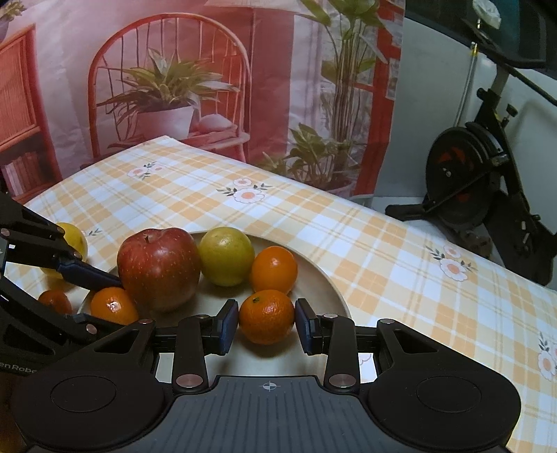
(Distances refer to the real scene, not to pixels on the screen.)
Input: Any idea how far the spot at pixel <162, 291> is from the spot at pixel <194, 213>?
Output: approx 15.9 cm
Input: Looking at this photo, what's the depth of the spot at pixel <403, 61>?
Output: Roughly 86.9 cm from the viewpoint.
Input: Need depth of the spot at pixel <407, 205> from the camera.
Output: Depth: 119.0 cm.
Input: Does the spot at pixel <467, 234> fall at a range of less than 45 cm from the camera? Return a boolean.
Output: False
